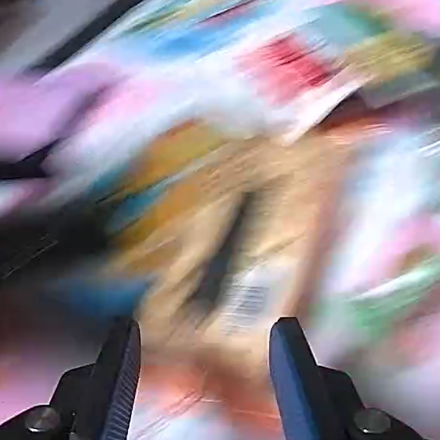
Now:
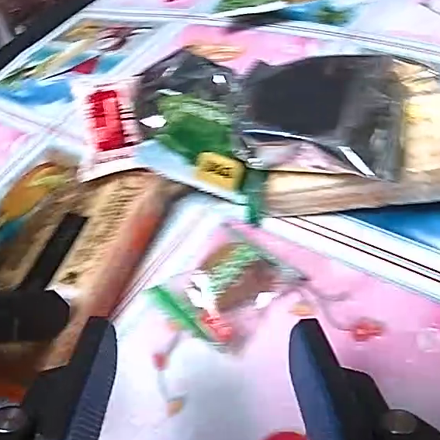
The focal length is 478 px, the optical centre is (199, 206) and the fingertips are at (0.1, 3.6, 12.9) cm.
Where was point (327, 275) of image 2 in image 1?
out of view
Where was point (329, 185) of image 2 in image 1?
out of view
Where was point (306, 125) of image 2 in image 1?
out of view
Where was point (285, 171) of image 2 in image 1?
out of view
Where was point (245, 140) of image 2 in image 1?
[434, 119]
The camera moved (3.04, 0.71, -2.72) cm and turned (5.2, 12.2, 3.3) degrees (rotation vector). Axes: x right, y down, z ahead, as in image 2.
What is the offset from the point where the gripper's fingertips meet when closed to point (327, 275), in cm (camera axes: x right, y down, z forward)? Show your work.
Same point in image 1: out of view, so can't triangulate
Estimated depth ≈ 18.2 cm
Right of the camera = (x - centre x) × depth / focal length = (327 - 199) × 18.2 / 478 = 4.9 cm
Down from the camera = (y - centre y) × depth / focal length = (275 - 206) × 18.2 / 478 = 2.6 cm
Offset = (right, down, depth) - fingertips = (4.9, 2.6, 18.2) - (0.1, 3.6, 12.9) = (4.8, -1.0, 5.3) cm
Between the fingers? no
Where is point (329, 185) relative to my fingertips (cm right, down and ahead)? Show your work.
Same point in image 1: out of view, so can't triangulate
Estimated depth ≈ 18.4 cm
Right of the camera = (x - centre x) × depth / focal length = (329 - 199) × 18.4 / 478 = 5.0 cm
Down from the camera = (y - centre y) × depth / focal length = (185 - 206) × 18.4 / 478 = -0.8 cm
Offset = (right, down, depth) - fingertips = (5.0, -0.8, 18.4) - (0.1, 3.6, 12.9) = (4.9, -4.4, 5.5) cm
Between the fingers? no
